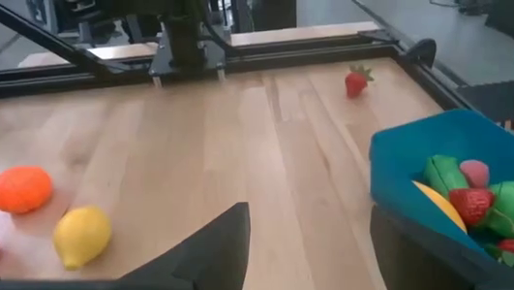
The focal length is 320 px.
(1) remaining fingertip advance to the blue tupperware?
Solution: The approach-axis offset between the TCP and the blue tupperware is 23.3 cm.
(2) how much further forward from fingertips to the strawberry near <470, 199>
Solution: The approach-axis offset between the TCP and the strawberry near <470, 199> is 14.2 cm.
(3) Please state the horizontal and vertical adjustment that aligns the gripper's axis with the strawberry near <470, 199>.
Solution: The in-plane displacement from the gripper axis to the strawberry near <470, 199> amounts to 14.7 cm to the right and 5.7 cm down.
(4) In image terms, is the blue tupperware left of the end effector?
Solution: no
